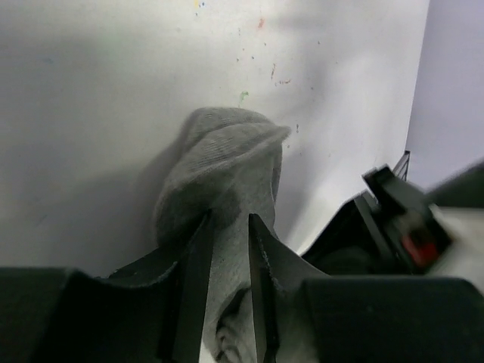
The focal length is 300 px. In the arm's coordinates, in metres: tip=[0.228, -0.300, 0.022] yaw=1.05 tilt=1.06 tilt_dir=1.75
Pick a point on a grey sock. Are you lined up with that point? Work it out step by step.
Grey sock: pixel (225, 173)
Spot straight below the gripper: (225, 217)
Gap right in the picture: about -0.008 m
Gap up in the picture: about 0.026 m
Picture right, in the arm's axes = (cos(yaw), sin(yaw)) = (cos(1.05), sin(1.05)) = (0.498, 0.867)
Picture up, in the arm's axes = (-sin(yaw), cos(yaw)) = (-0.867, 0.498)
Move = gap right * picture right + gap up * picture up = -0.008 * (0.498, 0.867) + 0.026 * (-0.867, 0.498) = (-0.027, 0.006) m
Target = tip + move = (0.228, -0.300) + (-0.027, 0.006) = (0.201, -0.294) m
Distance to move = sqrt((-0.027)^2 + 0.006^2) = 0.028 m
Lined up (within 0.02 m)? 0.028 >= 0.02, so no
